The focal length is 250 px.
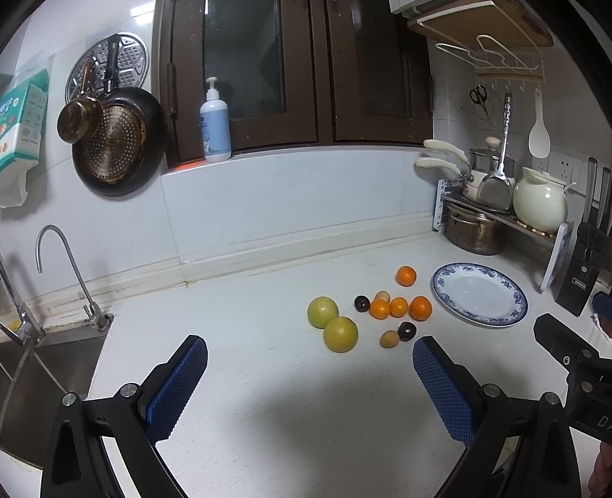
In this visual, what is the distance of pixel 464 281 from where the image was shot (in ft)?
1.48

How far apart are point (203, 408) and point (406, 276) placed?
0.40 m

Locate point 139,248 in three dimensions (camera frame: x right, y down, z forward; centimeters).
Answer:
(-36.6, -0.8, 46.4)

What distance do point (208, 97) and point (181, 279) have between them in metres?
0.40

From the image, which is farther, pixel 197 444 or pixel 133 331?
pixel 133 331

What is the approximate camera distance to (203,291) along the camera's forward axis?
19.18 inches

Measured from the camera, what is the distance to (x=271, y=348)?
0.34m

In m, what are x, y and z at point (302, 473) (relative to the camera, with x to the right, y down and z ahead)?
(-0.004, 0.220, 0.173)

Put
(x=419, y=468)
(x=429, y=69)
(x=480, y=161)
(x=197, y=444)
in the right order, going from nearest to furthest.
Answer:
(x=419, y=468) < (x=197, y=444) < (x=480, y=161) < (x=429, y=69)

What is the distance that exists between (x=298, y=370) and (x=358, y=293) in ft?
0.66

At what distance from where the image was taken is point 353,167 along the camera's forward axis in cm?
56.3

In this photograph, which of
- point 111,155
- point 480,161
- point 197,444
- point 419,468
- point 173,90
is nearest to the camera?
point 419,468

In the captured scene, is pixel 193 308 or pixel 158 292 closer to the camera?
pixel 193 308

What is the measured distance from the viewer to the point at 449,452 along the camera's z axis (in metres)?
0.17

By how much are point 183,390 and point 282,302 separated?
36.8 cm

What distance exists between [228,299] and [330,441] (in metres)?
0.33

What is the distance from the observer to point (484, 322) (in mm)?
321

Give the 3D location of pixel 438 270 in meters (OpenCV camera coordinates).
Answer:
(0.282, 0.043, 0.479)

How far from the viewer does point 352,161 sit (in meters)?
0.56

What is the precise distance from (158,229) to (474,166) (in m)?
0.78

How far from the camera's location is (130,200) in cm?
42.0

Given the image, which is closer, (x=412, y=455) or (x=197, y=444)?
(x=412, y=455)

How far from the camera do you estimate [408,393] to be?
251 millimetres
